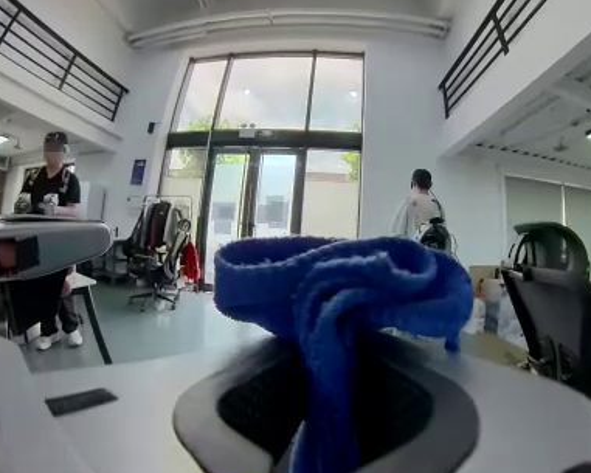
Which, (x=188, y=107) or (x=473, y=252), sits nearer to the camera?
(x=473, y=252)

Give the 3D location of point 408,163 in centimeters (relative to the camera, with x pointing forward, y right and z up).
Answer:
(307.9, 165.2, 107.4)

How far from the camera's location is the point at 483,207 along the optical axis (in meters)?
2.878

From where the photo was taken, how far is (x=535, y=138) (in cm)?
209.4

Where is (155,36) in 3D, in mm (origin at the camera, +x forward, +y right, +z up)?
(3538, -3010, 3878)

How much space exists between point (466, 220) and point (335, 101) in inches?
113.51

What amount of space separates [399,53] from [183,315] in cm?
512.1

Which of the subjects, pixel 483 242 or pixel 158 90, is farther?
pixel 158 90

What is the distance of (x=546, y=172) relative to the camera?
2586 millimetres

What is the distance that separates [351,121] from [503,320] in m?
3.776

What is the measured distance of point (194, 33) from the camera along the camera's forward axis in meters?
3.462

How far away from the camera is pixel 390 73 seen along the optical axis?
10.128 ft

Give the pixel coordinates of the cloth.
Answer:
(335, 318)

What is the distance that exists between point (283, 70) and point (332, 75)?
0.924m

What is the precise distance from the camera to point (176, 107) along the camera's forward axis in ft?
13.161

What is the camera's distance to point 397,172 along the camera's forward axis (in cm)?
311.5

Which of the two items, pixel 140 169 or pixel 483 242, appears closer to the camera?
pixel 483 242

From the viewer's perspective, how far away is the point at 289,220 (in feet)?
12.134
